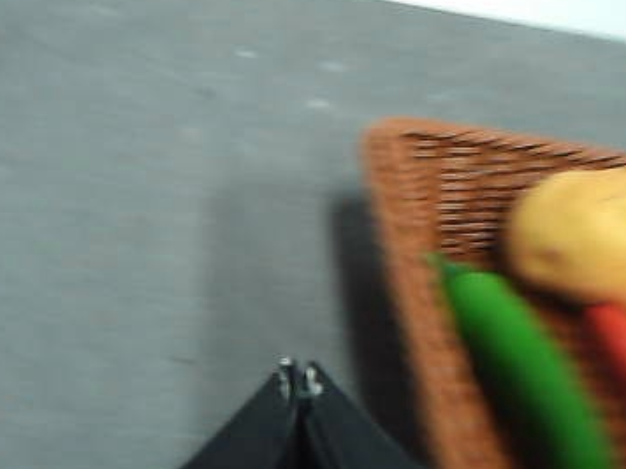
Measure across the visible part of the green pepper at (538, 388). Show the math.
Real size ≈ 3.0 cm
Edges: (497, 410), (574, 370)
Apparent size = √((574 - 497)² + (410 - 370)²) = 87 px
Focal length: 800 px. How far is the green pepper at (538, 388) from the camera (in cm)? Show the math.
Distance = focal length · real size / apparent size = 800 · 3.0 / 87 = 27.6 cm
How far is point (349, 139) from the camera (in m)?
0.491
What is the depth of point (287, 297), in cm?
34.5
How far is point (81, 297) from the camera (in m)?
0.316
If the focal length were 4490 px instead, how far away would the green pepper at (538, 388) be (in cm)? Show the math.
Distance = focal length · real size / apparent size = 4490 · 3.0 / 87 = 154.8 cm
